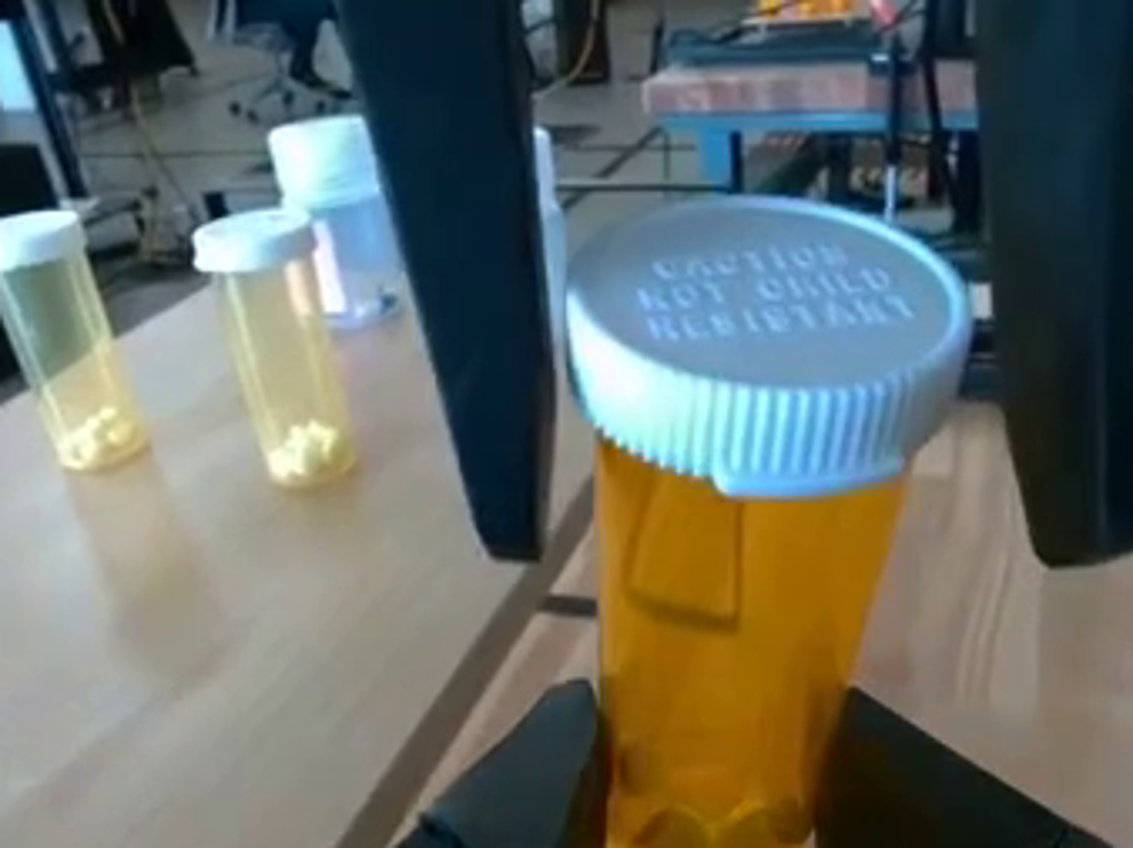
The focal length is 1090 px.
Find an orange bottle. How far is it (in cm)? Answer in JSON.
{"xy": [752, 544], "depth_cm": 7.6}
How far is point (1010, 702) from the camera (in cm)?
40.1
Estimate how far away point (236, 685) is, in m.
0.206
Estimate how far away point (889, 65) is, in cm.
146.5
